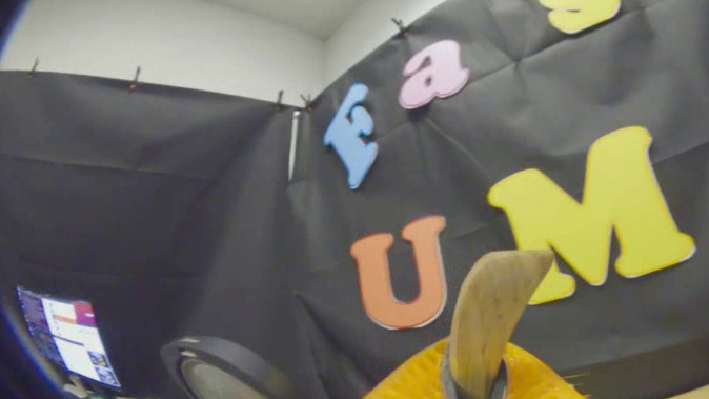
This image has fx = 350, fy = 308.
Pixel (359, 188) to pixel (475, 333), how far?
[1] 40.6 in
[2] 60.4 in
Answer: 1
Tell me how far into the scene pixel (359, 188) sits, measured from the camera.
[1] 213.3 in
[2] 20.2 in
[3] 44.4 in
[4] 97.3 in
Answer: 3
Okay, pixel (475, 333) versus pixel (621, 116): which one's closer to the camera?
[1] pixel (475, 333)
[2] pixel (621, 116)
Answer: 1
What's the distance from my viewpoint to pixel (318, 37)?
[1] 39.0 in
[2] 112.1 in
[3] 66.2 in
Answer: 2
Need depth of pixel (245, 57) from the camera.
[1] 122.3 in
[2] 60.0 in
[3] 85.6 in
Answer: 3
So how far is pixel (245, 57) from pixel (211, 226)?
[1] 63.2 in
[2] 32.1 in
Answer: 1
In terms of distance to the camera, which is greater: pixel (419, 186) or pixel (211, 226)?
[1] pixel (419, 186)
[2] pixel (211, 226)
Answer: 2
